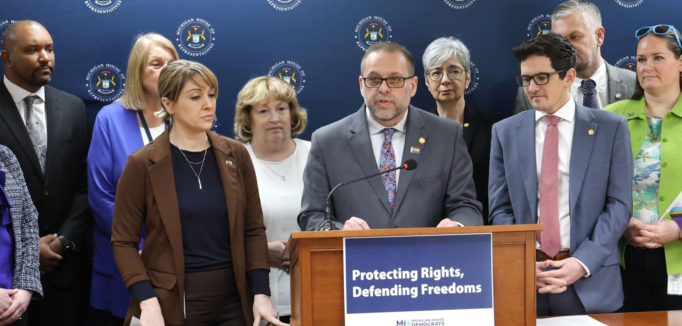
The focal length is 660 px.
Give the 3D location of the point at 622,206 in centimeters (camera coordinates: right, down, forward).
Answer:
(117, 18, 274)

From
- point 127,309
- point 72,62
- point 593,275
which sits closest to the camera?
point 593,275

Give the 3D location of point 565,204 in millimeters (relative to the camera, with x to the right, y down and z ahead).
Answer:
(960, 178, 2819)

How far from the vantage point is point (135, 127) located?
3415 mm

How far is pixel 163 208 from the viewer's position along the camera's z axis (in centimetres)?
251

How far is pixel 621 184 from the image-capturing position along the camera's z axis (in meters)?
2.79

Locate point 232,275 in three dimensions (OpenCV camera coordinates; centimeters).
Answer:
(-42, 44, 259)

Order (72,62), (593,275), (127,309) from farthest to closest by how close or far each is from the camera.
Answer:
(72,62)
(127,309)
(593,275)

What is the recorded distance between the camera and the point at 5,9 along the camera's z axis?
146 inches

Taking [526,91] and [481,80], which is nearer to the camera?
[526,91]

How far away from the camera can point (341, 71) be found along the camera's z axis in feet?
13.1

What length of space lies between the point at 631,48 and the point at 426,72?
1.38 metres

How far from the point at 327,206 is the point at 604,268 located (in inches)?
51.0

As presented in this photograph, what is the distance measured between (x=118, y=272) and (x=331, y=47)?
1.75 metres

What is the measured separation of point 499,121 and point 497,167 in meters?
0.48

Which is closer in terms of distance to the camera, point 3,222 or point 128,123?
point 3,222

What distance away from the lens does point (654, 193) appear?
3097 millimetres

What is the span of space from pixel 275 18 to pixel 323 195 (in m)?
1.53

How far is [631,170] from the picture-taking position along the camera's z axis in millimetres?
2841

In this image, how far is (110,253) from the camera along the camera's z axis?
11.1 ft

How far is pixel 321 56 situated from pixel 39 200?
1.73m

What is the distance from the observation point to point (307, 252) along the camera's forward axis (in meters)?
1.95

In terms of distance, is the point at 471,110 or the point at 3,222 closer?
the point at 3,222
